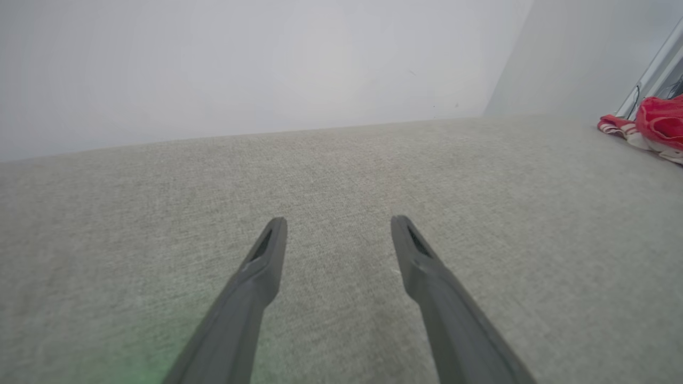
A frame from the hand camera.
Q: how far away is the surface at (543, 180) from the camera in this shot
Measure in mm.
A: It's roughly 186 mm from the lens.
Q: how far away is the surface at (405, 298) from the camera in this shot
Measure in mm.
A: It's roughly 107 mm from the lens.
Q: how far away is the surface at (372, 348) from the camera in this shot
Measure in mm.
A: It's roughly 91 mm from the lens.
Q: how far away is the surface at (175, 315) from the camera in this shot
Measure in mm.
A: It's roughly 95 mm from the lens.
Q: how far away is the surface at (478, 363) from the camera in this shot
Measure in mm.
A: It's roughly 53 mm from the lens.
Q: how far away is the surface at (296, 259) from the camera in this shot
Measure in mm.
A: It's roughly 118 mm from the lens.
